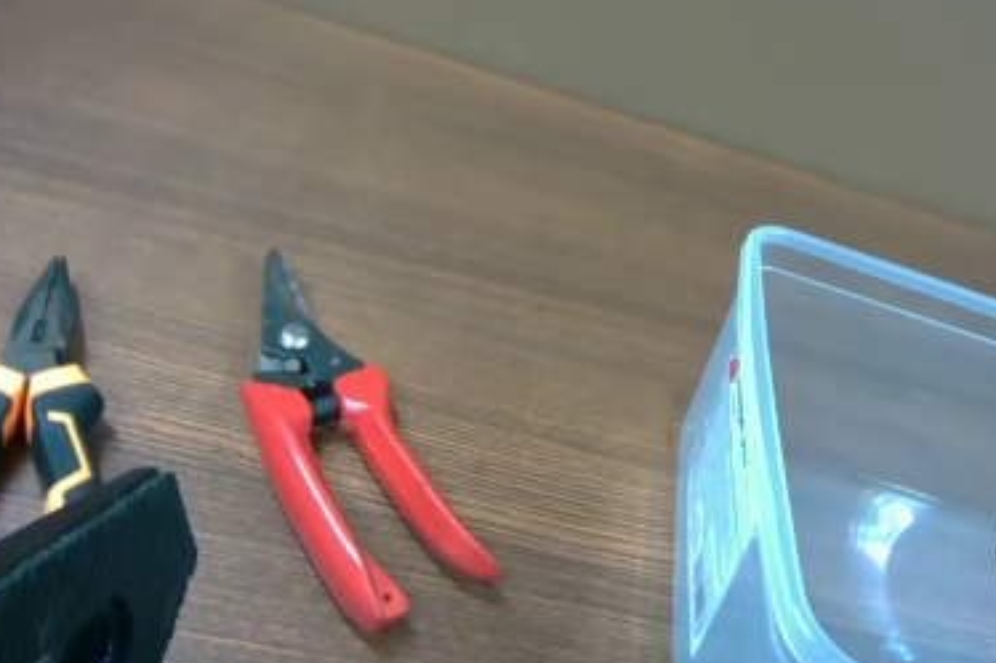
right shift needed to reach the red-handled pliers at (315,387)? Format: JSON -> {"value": false}
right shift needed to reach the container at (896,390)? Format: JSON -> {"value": true}
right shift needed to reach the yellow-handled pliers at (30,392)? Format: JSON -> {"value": false}
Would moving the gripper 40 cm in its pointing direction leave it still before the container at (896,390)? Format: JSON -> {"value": false}
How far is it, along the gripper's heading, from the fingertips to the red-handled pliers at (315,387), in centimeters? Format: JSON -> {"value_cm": 17.7}
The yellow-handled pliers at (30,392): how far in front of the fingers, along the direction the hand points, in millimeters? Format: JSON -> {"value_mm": 137}
